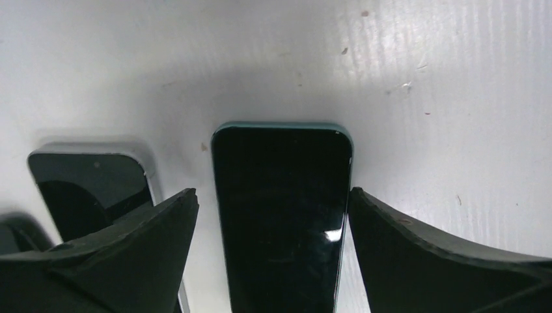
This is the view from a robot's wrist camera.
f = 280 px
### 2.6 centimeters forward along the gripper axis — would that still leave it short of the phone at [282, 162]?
No

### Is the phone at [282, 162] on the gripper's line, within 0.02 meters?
Yes

